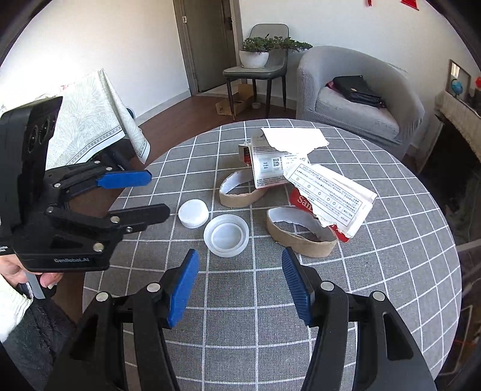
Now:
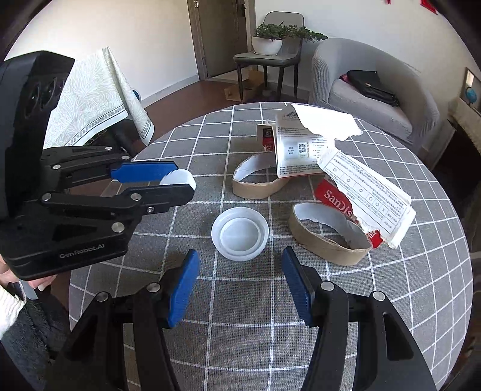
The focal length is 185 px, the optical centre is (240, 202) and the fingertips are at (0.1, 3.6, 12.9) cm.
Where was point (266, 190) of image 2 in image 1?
[247, 199]
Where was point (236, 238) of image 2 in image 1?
[224, 239]
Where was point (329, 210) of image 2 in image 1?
[301, 212]
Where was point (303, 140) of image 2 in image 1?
[276, 155]
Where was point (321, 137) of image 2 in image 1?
[288, 152]
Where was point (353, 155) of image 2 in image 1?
[325, 163]
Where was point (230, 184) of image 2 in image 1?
[218, 196]
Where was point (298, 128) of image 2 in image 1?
[269, 146]
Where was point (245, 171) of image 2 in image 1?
[230, 185]
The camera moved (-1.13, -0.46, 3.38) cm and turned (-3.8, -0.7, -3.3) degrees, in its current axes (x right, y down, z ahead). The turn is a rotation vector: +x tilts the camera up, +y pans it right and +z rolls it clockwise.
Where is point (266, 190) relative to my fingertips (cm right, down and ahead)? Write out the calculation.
Same point in image 1: (247, 199)
Lens distortion: small
Corrected for the turn = (247, 199) rotated by (3.8, 0.7, 3.3) degrees = (250, 187)
Disparity in x = 250 - 266 = -16 px
Pixels from centre = 250 - 240 = 10 px
Depth = (focal length * move right - pixels from centre * move ahead) / disparity = (185 * (-1.13) - 10 * 3.38) / (-16) = (-209.05 - 33.8) / (-16) = -242.85 / (-16) = 15.2 cm
Right of the camera = (x - centre x) * depth / focal length = (266 - 240) * 15.2 / 185 = 2.1 cm
Down from the camera = (y - centre y) * depth / focal length = (190 - 202) * 15.2 / 185 = -1.0 cm
From the fingertips = (right, down, depth) - fingertips = (2.1, -1.0, 15.2) - (0.1, 3.6, 12.9) = (2.0, -4.6, 2.3) cm
Would the fingertips close on that exact spot? no
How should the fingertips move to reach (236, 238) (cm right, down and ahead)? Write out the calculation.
Same point in image 1: (224, 239)
Lens distortion: small
Corrected for the turn = (224, 239) rotated by (3.8, 0.7, 3.3) degrees = (225, 225)
Disparity in y = 225 - 238 = -13 px
Pixels from centre = 225 - 202 = 23 px
Depth = (focal length * move down - pixels from centre * move ahead) / disparity = (185 * (-0.46) - 23 * 3.38) / (-13) = (-85.1 - 77.74) / (-13) = -162.84 / (-13) = 12.5 cm
Right of the camera = (x - centre x) * depth / focal length = (236 - 240) * 12.5 / 185 = -0.3 cm
Down from the camera = (y - centre y) * depth / focal length = (238 - 202) * 12.5 / 185 = 2.4 cm
From the fingertips = (right, down, depth) - fingertips = (-0.3, 2.4, 12.5) - (0.1, 3.6, 12.9) = (-0.4, -1.2, -0.4) cm
Would the fingertips close on that exact spot? maybe
